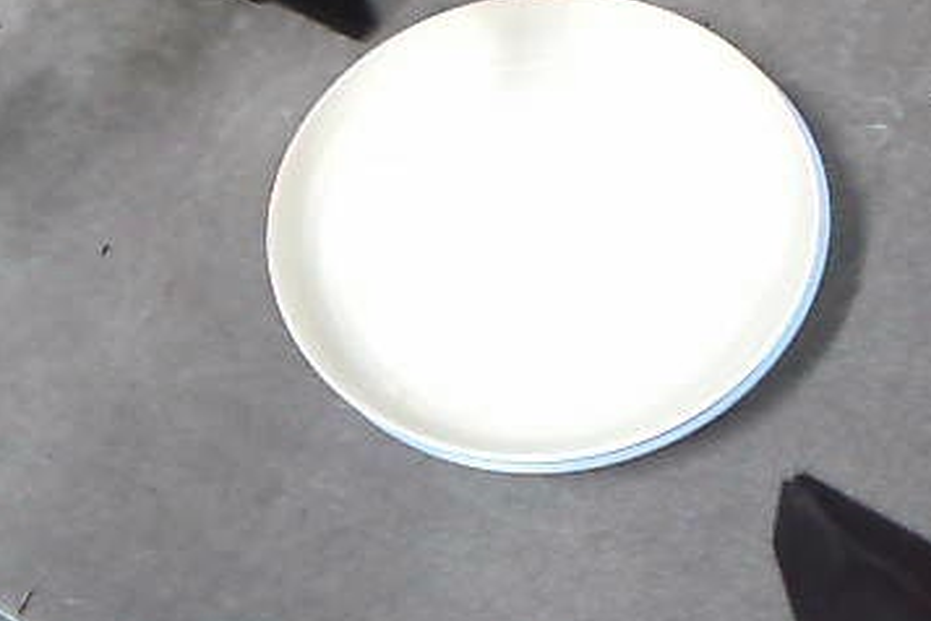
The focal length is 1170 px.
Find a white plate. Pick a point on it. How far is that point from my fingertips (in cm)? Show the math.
Where the fingertips would meet: at (353, 516), depth: about 12.3 cm
White plate: at (548, 223), depth: about 46.1 cm
Forward = object depth - fingertip depth = 46.1 - 12.3 = 33.8 cm
Right of the fingertips: about 7.9 cm
Down from the fingertips: about -3.4 cm
Distance = sqrt(forward^2 + right^2 + down^2) = sqrt(33.8^2 + 7.9^2 + (-3.4)^2) = 34.9 cm
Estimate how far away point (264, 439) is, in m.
0.460
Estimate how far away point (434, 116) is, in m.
0.498
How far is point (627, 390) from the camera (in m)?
0.415
